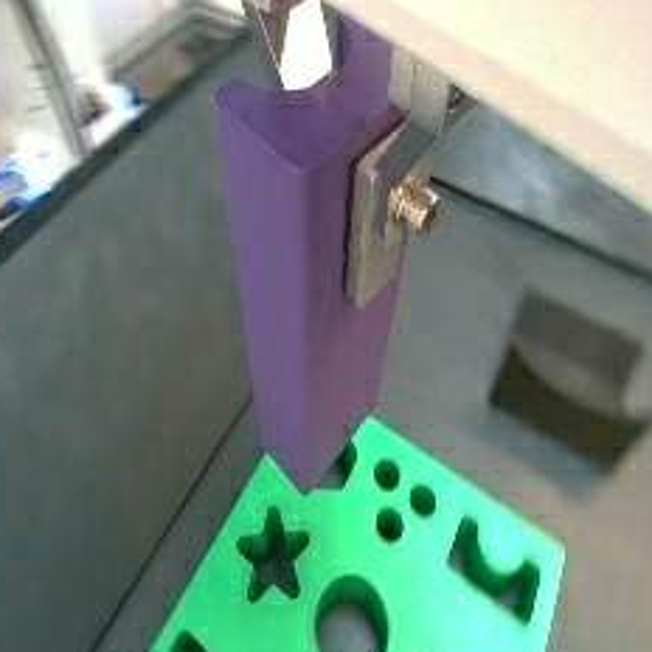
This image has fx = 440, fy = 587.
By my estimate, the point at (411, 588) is 31.7 cm from the camera.
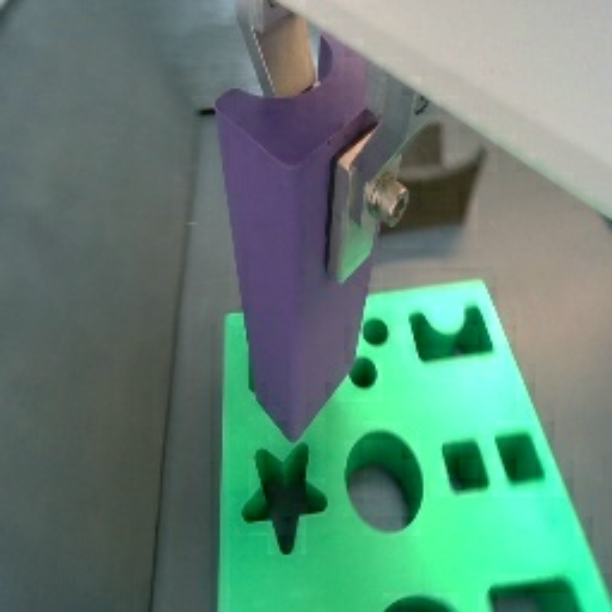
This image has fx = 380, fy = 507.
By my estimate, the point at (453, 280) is 39.5 cm from the camera.
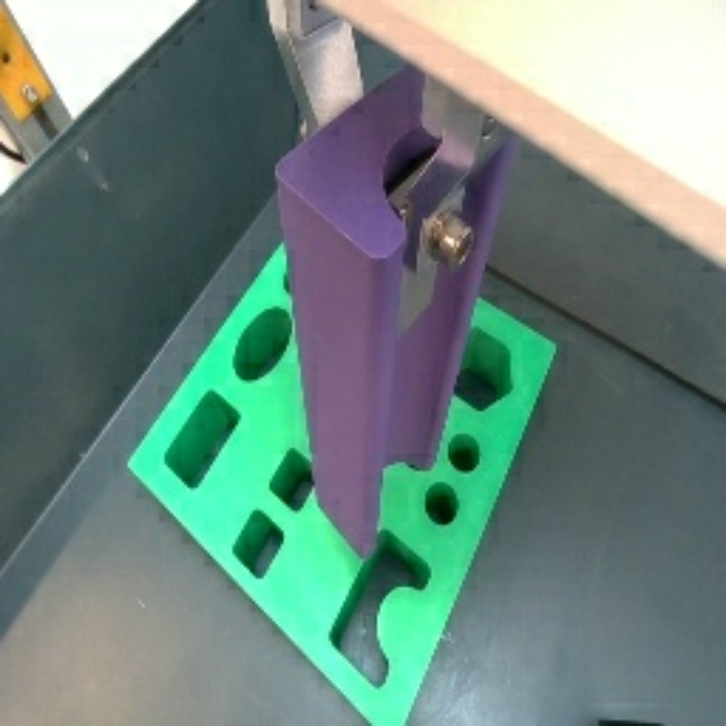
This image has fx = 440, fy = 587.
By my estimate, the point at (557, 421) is 35.7 cm from the camera.
